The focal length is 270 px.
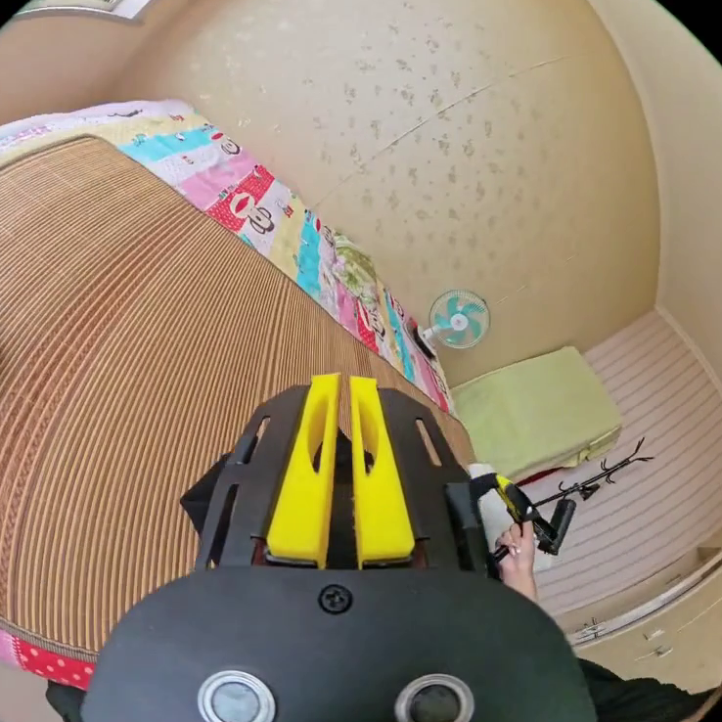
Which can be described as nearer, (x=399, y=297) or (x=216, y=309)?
(x=216, y=309)

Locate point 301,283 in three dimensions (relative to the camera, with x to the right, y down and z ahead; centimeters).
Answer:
(-19.7, -26.2, 89.6)

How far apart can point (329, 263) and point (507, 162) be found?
1.279 m

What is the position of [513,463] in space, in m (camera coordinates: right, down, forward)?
(1.335, 0.863, 2.090)

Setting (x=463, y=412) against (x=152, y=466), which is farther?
(x=463, y=412)

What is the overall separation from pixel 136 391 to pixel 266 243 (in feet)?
2.245

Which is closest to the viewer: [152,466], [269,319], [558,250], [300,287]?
[152,466]

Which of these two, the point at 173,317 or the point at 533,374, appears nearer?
the point at 173,317

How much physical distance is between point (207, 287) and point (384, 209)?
1.300 metres

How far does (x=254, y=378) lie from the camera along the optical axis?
1.688 ft

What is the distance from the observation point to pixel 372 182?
1379 mm

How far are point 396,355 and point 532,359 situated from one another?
187.5 cm

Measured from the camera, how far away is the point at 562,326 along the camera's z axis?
2.201 meters

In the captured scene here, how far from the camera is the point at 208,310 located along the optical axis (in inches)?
19.70

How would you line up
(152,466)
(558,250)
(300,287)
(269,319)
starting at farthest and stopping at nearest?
(558,250) → (300,287) → (269,319) → (152,466)

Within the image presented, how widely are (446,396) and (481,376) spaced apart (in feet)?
3.739

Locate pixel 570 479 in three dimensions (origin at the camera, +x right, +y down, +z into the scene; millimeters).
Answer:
(1959, 1048, 1968)

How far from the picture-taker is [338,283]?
1.228 metres

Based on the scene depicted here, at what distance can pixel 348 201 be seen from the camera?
1.443 meters

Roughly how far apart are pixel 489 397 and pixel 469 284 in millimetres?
1155

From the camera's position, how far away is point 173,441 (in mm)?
316

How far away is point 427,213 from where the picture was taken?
1528 millimetres

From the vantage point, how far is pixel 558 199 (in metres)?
1.428
